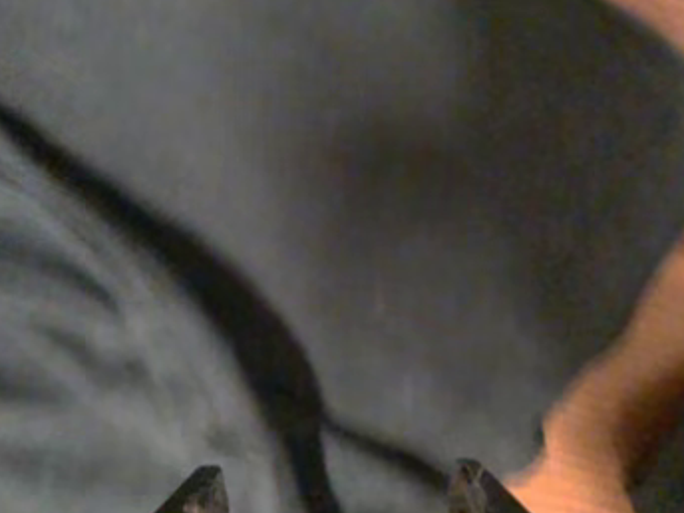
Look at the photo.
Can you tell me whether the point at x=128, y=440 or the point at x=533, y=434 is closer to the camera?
point at x=128, y=440
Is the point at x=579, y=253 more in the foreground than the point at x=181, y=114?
no
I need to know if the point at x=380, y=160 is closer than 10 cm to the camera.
no
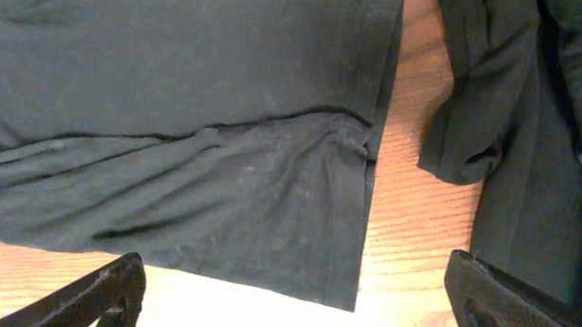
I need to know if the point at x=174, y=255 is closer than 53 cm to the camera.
yes
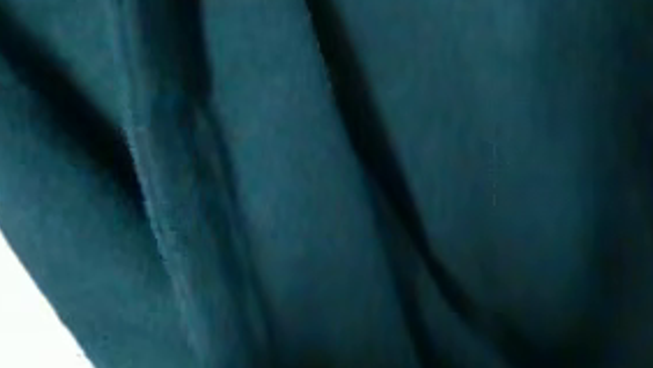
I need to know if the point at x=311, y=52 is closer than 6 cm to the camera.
no
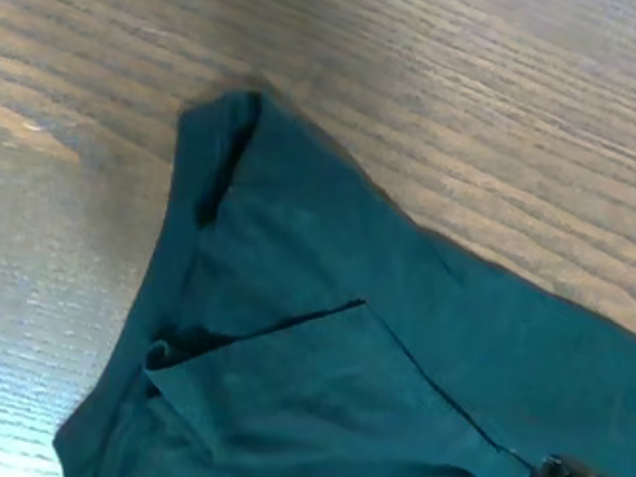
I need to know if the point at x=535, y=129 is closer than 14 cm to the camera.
no
